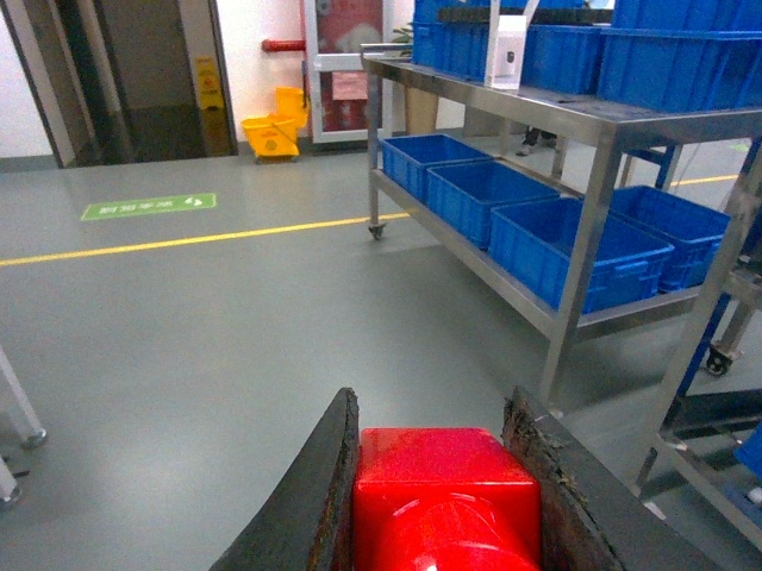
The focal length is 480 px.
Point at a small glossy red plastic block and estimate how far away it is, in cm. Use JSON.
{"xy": [445, 502], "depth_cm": 7.8}
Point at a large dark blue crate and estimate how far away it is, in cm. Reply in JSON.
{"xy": [692, 226], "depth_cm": 155.5}
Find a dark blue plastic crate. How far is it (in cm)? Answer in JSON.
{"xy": [625, 282], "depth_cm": 126.6}
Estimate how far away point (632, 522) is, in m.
0.065
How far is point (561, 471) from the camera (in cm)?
7.2
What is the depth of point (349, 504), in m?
0.080
